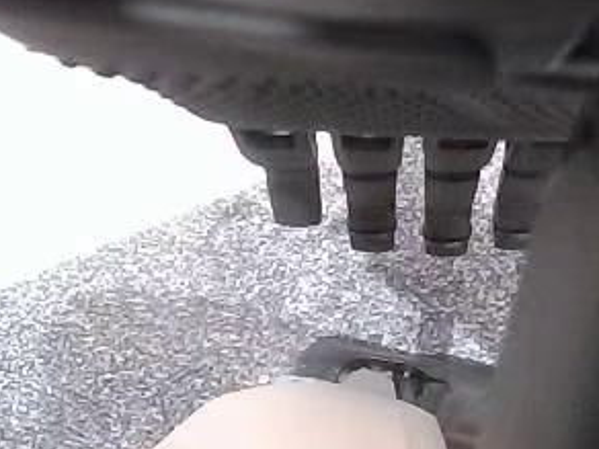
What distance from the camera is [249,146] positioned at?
174 mm

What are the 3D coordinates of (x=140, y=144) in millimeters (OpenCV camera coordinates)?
(-116, -58, 502)

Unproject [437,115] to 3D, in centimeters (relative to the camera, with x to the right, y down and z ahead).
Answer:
(1.8, -1.4, 8.0)

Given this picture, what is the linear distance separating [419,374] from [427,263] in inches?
3.45

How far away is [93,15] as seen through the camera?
0.211ft

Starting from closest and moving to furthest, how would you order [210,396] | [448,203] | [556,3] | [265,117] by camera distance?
[556,3]
[265,117]
[448,203]
[210,396]

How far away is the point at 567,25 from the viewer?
0.182 feet

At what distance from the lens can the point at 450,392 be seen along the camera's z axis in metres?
0.403

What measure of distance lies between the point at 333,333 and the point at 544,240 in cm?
40.2

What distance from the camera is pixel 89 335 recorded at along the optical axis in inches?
19.03

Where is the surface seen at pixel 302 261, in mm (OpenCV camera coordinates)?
(3, 28, 471)

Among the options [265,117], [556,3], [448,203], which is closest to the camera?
[556,3]

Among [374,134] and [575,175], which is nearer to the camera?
[575,175]

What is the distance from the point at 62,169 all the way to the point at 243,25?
47.6cm

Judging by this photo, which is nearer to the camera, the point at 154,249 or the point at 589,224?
the point at 589,224

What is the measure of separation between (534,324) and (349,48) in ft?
0.111

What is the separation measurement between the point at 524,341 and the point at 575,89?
27 mm

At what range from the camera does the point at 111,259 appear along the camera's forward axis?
0.491 m

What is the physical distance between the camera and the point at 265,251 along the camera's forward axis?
0.476 m

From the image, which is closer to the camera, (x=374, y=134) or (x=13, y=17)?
(x=13, y=17)

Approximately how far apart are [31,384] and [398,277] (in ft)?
0.913

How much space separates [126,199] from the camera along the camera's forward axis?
0.497 m

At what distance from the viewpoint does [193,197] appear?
49.0cm
